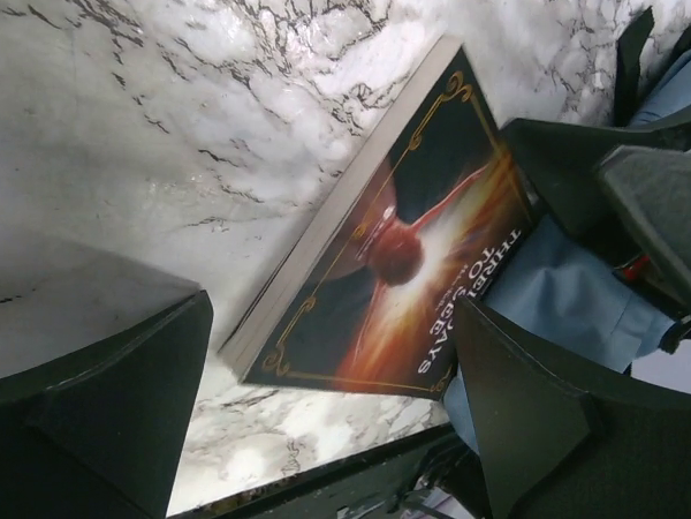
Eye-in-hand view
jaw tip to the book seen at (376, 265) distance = 50 millimetres.
